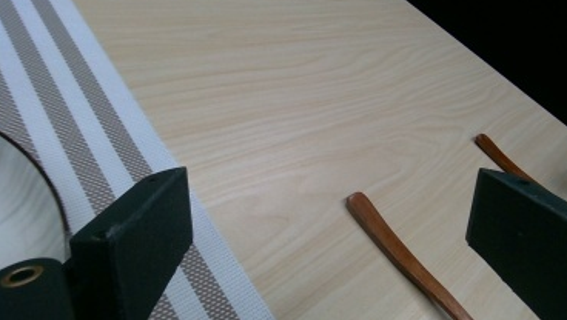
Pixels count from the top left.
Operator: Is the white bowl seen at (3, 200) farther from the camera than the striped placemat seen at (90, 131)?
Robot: no
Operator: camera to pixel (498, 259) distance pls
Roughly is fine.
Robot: 3 inches
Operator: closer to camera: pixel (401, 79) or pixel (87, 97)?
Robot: pixel (87, 97)
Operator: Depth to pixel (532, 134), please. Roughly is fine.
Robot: 15 inches
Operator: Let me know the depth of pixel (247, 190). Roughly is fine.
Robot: 8 inches
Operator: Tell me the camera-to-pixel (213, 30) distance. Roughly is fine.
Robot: 12 inches
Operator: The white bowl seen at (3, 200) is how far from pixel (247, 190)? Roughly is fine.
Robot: 4 inches
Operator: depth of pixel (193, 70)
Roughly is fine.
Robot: 10 inches
